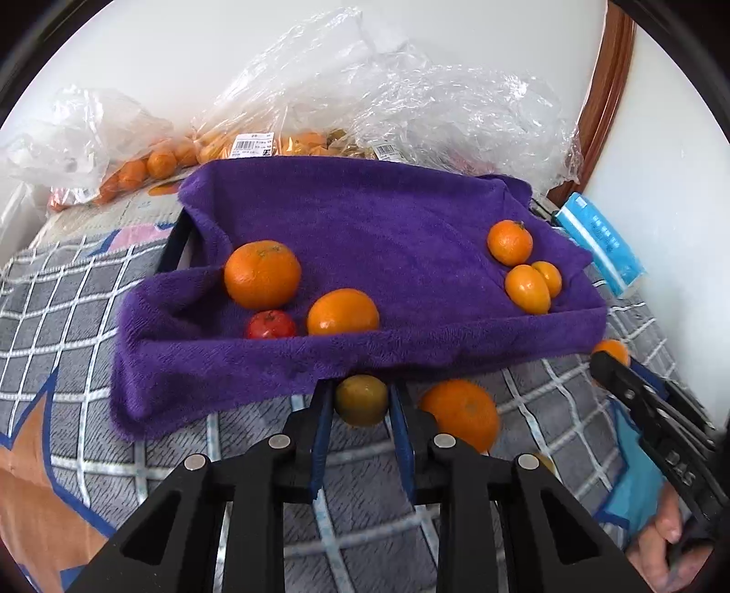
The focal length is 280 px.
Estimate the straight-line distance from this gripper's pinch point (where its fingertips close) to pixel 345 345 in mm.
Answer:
32

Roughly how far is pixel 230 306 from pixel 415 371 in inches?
4.05

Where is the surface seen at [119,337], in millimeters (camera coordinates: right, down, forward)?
(-102, 9, 87)

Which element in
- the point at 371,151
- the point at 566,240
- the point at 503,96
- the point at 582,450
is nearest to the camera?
the point at 582,450

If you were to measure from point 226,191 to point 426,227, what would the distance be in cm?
17.7

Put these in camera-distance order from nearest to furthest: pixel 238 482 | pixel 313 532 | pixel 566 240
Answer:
1. pixel 238 482
2. pixel 313 532
3. pixel 566 240

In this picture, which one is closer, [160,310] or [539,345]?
[160,310]

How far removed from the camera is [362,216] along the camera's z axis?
0.753 feet

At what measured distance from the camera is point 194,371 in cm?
9.2

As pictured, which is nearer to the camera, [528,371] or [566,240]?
[528,371]

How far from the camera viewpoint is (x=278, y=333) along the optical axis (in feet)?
0.389

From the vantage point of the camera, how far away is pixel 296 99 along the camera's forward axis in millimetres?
248

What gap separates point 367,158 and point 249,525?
12.59 inches

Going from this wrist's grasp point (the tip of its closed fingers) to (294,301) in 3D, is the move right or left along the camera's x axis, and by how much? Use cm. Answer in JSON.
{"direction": "left", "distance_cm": 3.7}

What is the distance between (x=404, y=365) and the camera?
0.125 meters

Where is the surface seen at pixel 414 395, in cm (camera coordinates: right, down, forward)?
(2.8, 4.0, 13.6)

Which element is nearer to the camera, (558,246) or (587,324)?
(587,324)

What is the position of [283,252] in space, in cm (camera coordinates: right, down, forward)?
(-4.0, -3.4, 14.1)

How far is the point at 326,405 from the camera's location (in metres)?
0.100

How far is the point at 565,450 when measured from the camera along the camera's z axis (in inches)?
4.89

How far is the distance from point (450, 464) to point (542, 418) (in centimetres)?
11.5

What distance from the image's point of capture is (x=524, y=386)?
15.4 cm

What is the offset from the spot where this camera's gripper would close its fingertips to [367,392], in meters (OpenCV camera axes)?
(0.003, -0.005, -0.023)

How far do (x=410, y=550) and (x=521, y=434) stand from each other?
8.9cm

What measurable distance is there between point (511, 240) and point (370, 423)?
19.1 cm

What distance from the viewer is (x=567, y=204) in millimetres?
298

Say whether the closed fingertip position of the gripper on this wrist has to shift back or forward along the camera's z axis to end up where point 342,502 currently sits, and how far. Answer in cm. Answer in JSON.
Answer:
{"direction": "back", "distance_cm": 3.2}
